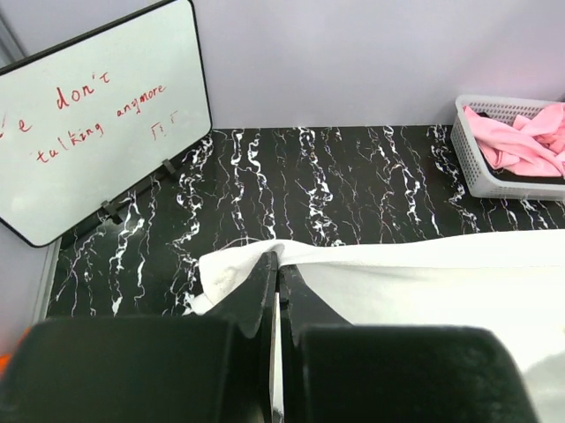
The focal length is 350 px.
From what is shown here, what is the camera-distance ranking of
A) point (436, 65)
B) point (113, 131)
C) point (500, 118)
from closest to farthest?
point (113, 131), point (436, 65), point (500, 118)

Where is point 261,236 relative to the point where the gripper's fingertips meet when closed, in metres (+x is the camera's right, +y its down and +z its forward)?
(-0.042, 0.024, 0.535)

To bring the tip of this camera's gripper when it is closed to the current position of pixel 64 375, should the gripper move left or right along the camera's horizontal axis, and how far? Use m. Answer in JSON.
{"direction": "left", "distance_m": 0.018}

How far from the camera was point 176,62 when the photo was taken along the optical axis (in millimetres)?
590

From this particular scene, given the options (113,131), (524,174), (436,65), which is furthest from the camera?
(524,174)

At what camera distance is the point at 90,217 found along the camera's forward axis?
66.2 centimetres

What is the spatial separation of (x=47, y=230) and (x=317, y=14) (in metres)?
0.601

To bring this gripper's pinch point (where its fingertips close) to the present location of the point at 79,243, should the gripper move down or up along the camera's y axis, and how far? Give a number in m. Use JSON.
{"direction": "down", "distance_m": 0.035}

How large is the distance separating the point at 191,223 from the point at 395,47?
536 mm

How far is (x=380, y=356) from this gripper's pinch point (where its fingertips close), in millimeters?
118

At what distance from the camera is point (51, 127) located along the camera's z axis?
488 mm

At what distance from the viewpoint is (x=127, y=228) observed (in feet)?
2.171

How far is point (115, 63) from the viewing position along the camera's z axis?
1.657 feet

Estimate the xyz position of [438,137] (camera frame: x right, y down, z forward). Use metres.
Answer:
(0.396, -0.200, 0.878)

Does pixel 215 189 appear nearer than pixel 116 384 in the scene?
No

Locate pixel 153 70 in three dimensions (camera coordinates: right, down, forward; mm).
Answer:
(-215, -239, 563)

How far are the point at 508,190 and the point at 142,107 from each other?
746mm

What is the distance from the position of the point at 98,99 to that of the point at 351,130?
0.564 meters

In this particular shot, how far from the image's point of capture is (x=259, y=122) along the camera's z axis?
0.816m

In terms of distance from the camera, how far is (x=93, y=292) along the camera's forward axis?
59.6cm

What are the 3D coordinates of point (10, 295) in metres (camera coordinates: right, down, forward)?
(-0.430, 0.127, 0.535)

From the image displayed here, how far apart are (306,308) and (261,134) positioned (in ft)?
2.508

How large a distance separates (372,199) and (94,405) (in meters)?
0.760

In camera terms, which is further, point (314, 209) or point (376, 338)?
point (314, 209)

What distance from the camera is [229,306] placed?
8.8 cm

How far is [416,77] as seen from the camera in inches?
29.81

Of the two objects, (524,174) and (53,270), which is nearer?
(53,270)
